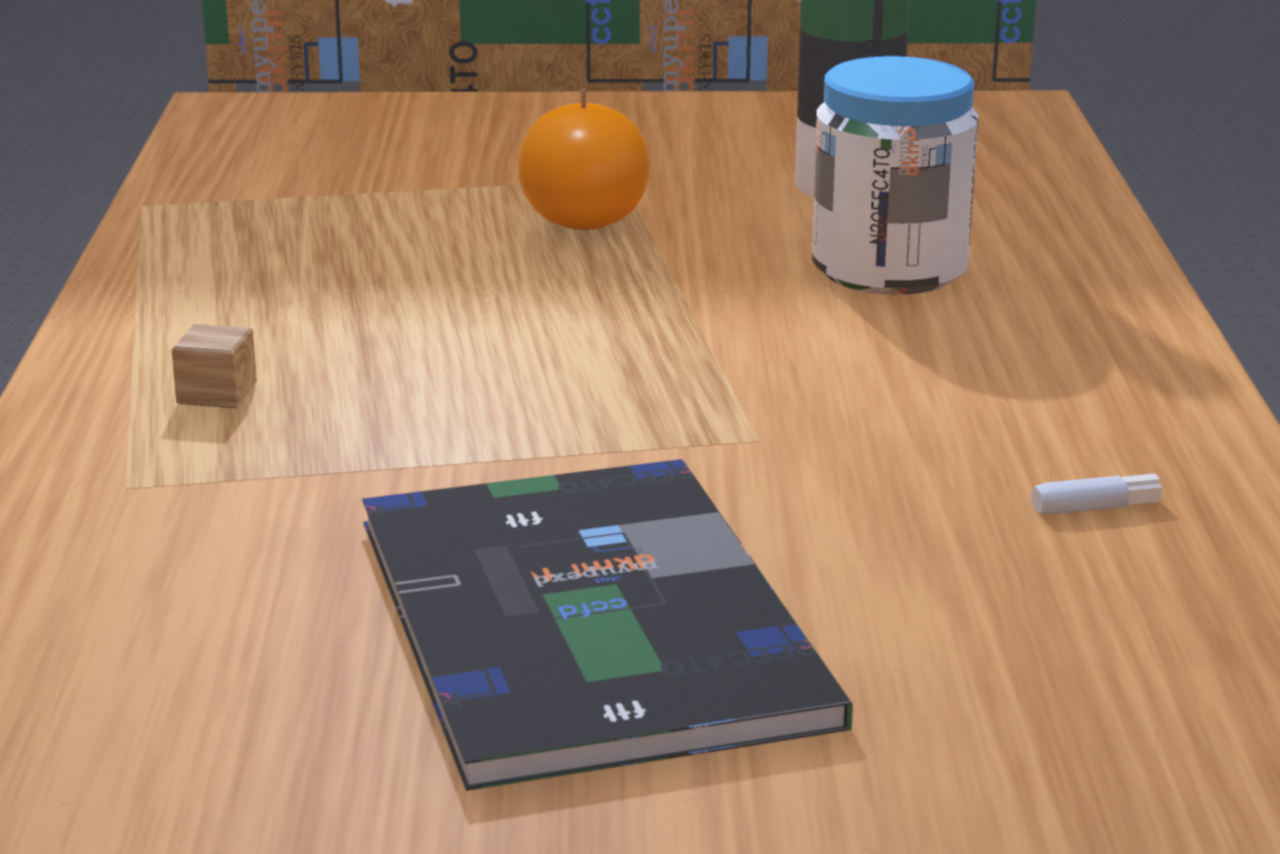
the block at (214, 365) range from camera = 1.024 m
spatial distance the surface at (428, 590) to the plug at (1096, 493) = 0.280 m
spatial distance the surface at (184, 391) to the block at (214, 365) = 0.021 m
the plug at (1096, 493) camera depth = 0.938 m
more remote of the book at (594, 624) and the jar at (894, 175) = The jar
camera range to the surface at (416, 53) = 1.659 m
range delta the surface at (205, 179) minus the surface at (184, 391) = 0.287 m
camera depth of the surface at (600, 162) = 1.205 m
